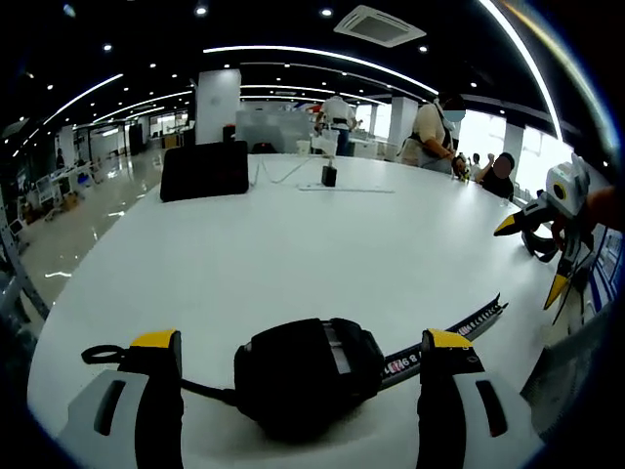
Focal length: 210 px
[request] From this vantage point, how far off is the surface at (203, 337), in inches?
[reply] 6.4
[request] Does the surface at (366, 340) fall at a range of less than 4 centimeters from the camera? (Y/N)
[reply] N
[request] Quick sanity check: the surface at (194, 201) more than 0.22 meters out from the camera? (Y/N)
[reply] Y
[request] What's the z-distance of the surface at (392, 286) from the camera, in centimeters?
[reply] 24.8
